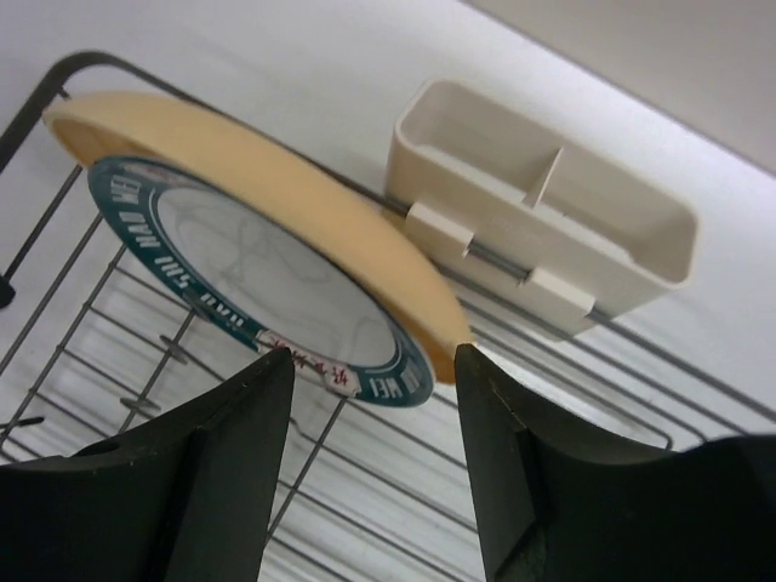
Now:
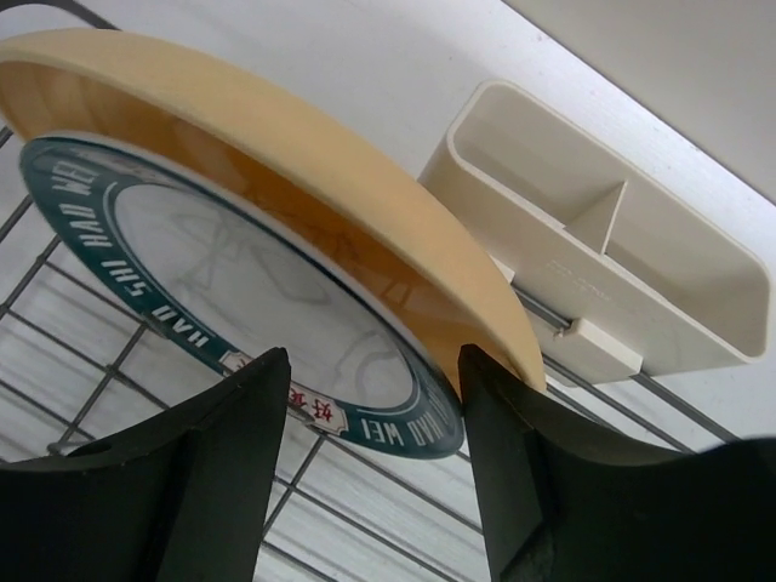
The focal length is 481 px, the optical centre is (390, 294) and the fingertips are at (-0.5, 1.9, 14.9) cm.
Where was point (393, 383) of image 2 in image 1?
[385, 343]
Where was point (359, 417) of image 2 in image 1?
[368, 378]
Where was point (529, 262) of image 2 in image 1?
[486, 225]
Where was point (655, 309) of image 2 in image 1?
[596, 256]
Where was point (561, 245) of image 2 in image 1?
[514, 211]
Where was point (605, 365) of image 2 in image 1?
[564, 309]
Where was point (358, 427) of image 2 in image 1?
[368, 387]
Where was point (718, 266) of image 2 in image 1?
[651, 210]
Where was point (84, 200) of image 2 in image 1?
[135, 208]
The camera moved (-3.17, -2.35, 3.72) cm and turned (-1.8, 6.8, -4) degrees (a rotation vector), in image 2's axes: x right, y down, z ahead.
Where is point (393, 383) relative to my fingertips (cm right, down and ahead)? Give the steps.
Same point in image 1: (385, 343)
Lens distortion: small
Without the rotation = (385, 343) rotated by (1.8, -6.8, 4) degrees = (325, 326)
Disparity in x = 325 − 393 = -68 px
Pixels from centre = 325 − 390 = -65 px
Depth = (focal length × move right − pixels from centre × move ahead) / disparity = (481 × (-3.17) − (-65) × 3.72) / (-68) = (-1524.77 − (-241.8)) / (-68) = -1282.97 / (-68) = 18.9 cm
Right of the camera = (x − centre x) × depth / focal length = (393 − 390) × 18.9 / 481 = 0.1 cm
Down from the camera = (y − centre y) × depth / focal length = (383 − 294) × 18.9 / 481 = 3.5 cm
From the fingertips = (right, down, depth) − fingertips = (0.1, 3.5, 18.9) − (-0.5, 1.9, 14.9) = (0.6, 1.6, 4.0) cm
Is that point where the fingertips would close? no
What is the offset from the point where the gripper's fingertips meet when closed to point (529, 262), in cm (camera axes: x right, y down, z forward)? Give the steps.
Same point in image 1: (486, 225)
Lens distortion: small
Without the rotation = (486, 225) rotated by (1.8, -6.8, 4) degrees = (433, 216)
Disparity in x = 433 − 529 = -96 px
Pixels from centre = 433 − 390 = 43 px
Depth = (focal length × move right − pixels from centre × move ahead) / disparity = (481 × (-3.17) − 43 × 3.72) / (-96) = (-1524.77 − 159.96) / (-96) = -1684.73 / (-96) = 17.5 cm
Right of the camera = (x − centre x) × depth / focal length = (529 − 390) × 17.5 / 481 = 5.1 cm
Down from the camera = (y − centre y) × depth / focal length = (262 − 294) × 17.5 / 481 = -1.2 cm
From the fingertips = (right, down, depth) − fingertips = (5.1, -1.2, 17.5) − (-0.5, 1.9, 14.9) = (5.6, -3.1, 2.6) cm
Is that point where the fingertips would close? no
